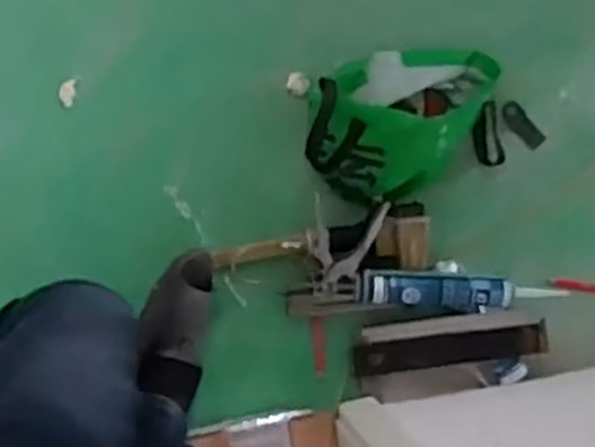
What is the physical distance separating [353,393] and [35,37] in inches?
31.10

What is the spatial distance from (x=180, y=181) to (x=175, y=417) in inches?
14.87

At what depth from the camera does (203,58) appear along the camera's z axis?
144.7cm

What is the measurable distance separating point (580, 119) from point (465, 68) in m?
0.252

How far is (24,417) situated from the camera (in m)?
0.660

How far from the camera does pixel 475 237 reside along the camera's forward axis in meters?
1.576

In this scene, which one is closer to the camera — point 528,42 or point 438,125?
point 438,125

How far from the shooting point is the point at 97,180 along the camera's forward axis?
1.448 metres

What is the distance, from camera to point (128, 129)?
144.7 cm

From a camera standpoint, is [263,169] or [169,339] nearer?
[169,339]

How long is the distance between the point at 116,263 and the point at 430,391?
0.573 meters

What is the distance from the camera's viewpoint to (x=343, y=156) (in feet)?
4.436

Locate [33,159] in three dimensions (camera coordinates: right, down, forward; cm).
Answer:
(-43.2, -10.4, 143.8)

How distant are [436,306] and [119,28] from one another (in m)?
0.687

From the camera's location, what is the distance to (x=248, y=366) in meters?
1.469

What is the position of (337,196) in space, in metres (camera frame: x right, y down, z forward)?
(0.066, -0.044, 1.471)

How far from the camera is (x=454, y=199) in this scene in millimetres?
1553

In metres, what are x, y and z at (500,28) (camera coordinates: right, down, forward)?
(0.366, -0.351, 1.586)

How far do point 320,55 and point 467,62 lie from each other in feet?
0.837

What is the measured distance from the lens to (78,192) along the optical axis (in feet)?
4.733
